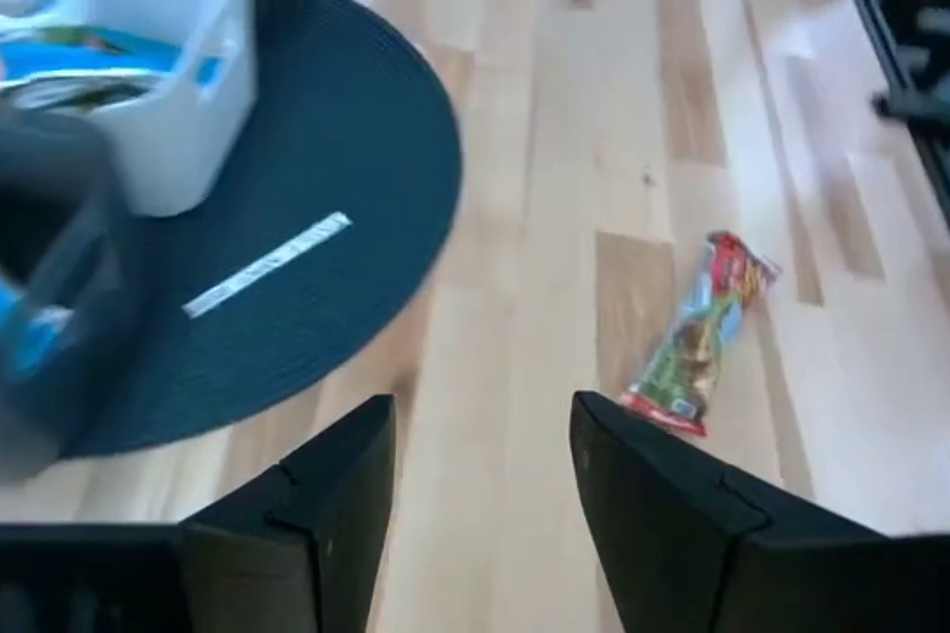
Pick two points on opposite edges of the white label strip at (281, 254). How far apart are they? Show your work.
Physical size ~ 9.9 cm
Endpoints: (186, 313), (345, 216)
Apparent size = sqrt((345 - 186)**2 + (313 - 216)**2) = 186 px
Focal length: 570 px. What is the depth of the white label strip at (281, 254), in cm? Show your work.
Distance = focal length * physical size / apparent size = 570 * 9.9 / 186 = 30.3 cm
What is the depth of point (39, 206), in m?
0.29
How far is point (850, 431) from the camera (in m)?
0.29
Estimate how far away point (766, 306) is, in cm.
32.0
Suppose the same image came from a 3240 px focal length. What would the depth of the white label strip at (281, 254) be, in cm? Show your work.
Distance = focal length * physical size / apparent size = 3240 * 9.9 / 186 = 172.5 cm
